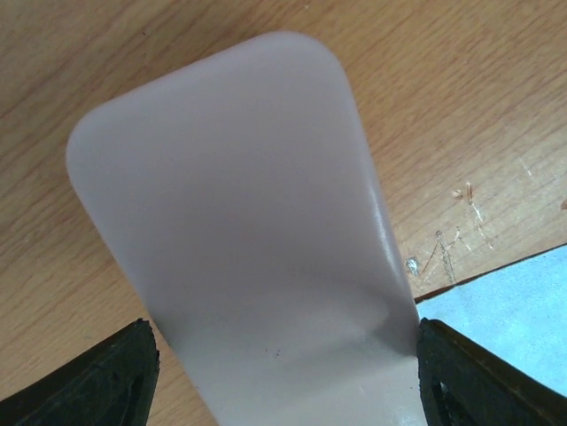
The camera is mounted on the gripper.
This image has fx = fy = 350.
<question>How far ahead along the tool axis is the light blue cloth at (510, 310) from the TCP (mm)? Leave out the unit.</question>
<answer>31</answer>
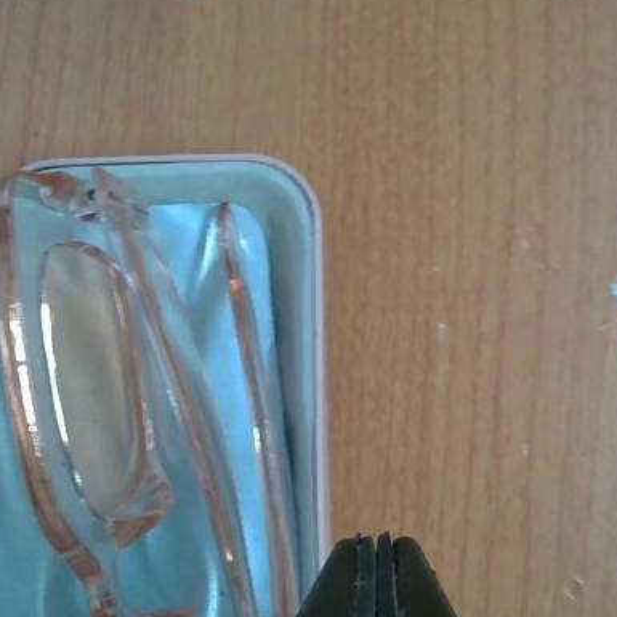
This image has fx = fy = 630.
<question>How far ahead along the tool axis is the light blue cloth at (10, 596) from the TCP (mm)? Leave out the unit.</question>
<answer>17</answer>
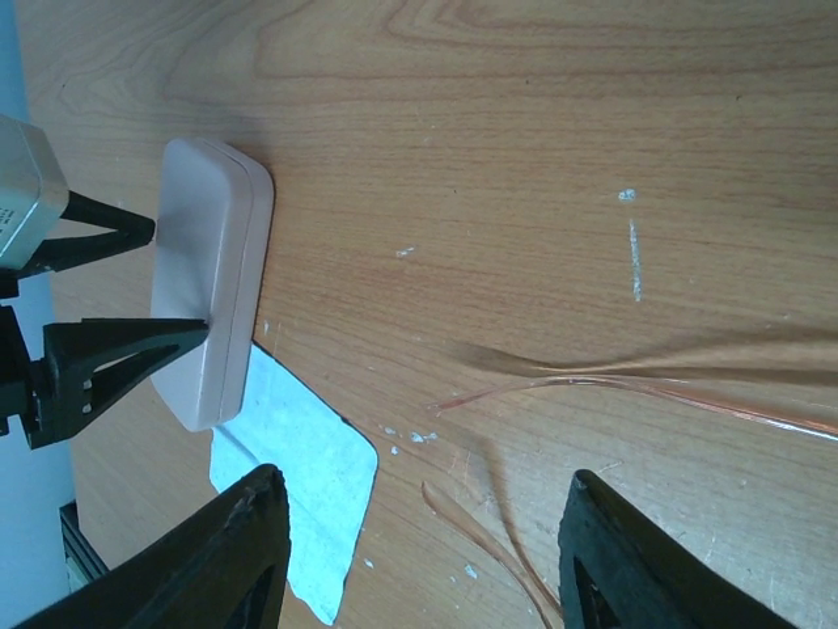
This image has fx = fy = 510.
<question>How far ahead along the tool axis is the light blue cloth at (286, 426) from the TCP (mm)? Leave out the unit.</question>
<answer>155</answer>
